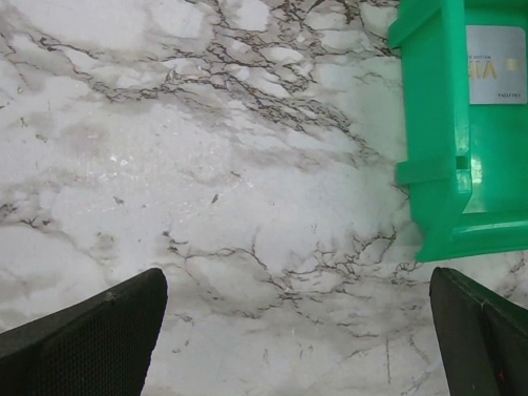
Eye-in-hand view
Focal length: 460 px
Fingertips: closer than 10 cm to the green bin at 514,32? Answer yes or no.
no
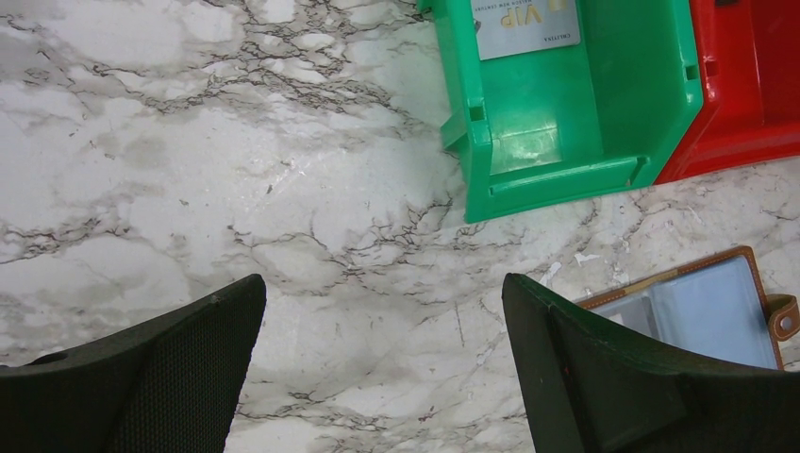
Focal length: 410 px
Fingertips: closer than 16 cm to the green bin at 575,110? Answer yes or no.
no
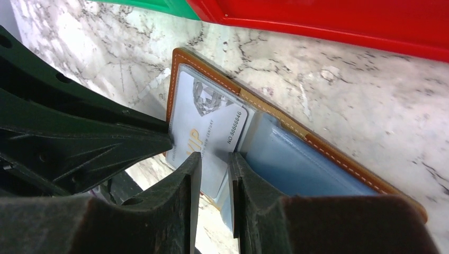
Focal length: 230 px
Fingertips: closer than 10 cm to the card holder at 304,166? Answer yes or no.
yes
